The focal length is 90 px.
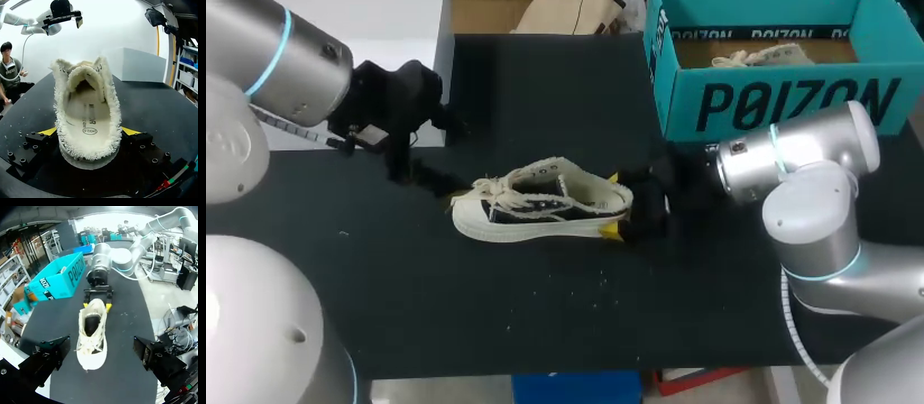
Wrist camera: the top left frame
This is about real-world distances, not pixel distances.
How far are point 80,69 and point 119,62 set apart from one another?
0.288 m

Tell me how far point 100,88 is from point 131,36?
169.1 centimetres

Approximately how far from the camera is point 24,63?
42.71 inches

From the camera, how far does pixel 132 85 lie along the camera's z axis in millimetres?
319

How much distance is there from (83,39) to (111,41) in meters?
0.483

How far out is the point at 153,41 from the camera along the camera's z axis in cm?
127.8

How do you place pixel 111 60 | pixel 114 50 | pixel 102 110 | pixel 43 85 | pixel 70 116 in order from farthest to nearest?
pixel 111 60 > pixel 114 50 > pixel 43 85 > pixel 102 110 > pixel 70 116

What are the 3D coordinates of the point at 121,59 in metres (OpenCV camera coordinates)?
(0.095, -0.160, 0.324)

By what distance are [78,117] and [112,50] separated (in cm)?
40.2

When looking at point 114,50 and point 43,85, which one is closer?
point 43,85

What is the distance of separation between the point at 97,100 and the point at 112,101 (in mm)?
56

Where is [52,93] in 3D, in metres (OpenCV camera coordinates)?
(-0.136, -0.015, 0.231)

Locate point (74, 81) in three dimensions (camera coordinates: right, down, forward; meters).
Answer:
(-0.038, -0.027, 0.132)

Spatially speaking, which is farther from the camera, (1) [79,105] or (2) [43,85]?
(2) [43,85]

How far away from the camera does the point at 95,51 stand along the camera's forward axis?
1.307m

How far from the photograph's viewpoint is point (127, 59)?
0.314 metres

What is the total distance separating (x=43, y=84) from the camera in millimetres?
314

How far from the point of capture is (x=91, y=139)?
0.273 ft

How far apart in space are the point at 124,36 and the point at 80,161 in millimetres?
1718

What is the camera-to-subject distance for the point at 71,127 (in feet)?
0.303

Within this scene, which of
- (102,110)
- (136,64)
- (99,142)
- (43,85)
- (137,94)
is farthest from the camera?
(136,64)

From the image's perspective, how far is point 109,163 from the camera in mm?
80

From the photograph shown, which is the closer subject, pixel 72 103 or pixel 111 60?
pixel 72 103
